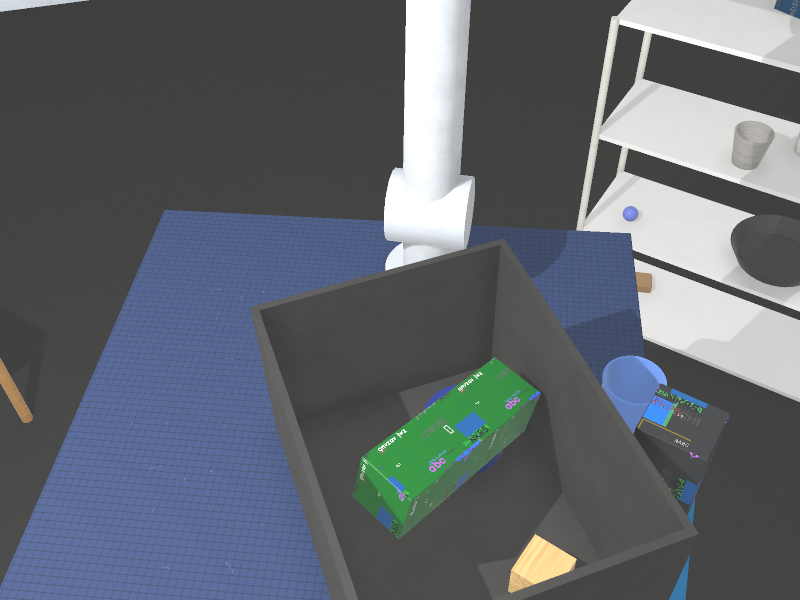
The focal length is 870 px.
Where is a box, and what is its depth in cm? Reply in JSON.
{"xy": [444, 446], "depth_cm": 90.4}
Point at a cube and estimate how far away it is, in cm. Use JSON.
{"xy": [539, 564], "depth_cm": 91.0}
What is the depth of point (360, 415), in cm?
110.7
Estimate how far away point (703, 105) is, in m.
2.134
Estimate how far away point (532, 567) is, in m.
0.908
